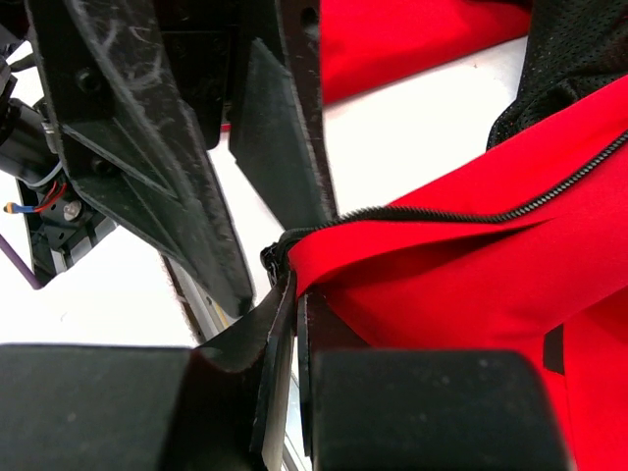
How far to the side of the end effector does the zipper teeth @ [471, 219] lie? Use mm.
right by 58
